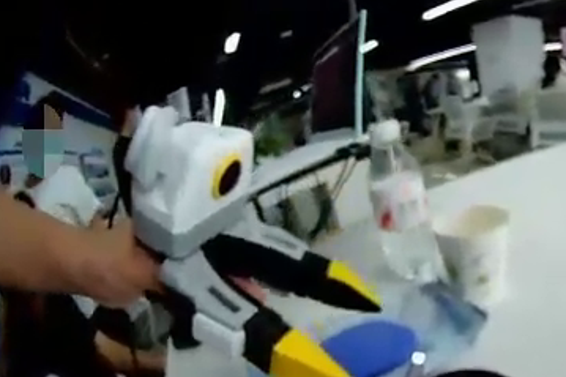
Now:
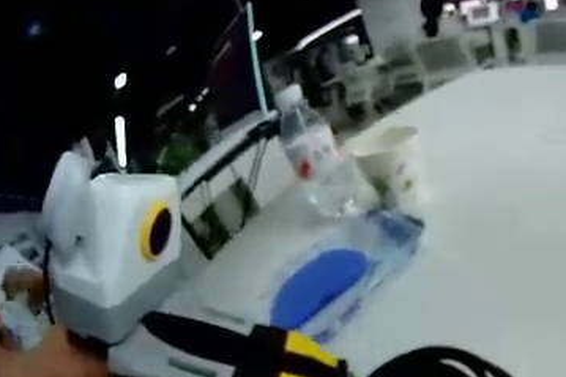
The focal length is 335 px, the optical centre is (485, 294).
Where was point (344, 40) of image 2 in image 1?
[455, 72]
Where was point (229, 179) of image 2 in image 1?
[311, 183]
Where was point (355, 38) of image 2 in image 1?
[466, 73]
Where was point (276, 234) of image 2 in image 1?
hidden
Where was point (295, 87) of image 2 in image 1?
[393, 123]
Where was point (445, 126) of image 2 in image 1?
[544, 201]
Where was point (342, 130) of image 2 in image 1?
[436, 165]
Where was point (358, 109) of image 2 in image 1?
[455, 145]
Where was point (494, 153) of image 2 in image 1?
out of view
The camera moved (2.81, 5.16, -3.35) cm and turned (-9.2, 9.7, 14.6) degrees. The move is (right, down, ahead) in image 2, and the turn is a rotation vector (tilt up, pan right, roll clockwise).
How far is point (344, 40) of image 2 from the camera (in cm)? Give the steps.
In image 1: (455, 72)
Lens distortion: too large to triangulate
Estimated depth ≈ 349.4 cm
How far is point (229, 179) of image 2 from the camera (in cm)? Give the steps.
In image 1: (311, 183)
Lens distortion: too large to triangulate
Estimated depth ≈ 139.9 cm
